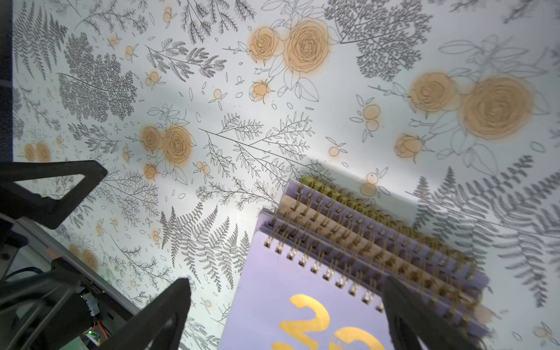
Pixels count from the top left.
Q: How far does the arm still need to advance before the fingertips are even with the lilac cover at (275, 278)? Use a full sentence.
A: Counting only the direction the gripper points, the lilac cover at (275, 278) is ahead of the jaw tips by 29 millimeters.
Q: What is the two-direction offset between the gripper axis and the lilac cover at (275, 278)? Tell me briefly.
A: Go 6 millimeters to the left and 31 millimeters down.
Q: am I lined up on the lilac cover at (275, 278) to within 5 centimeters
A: Yes.
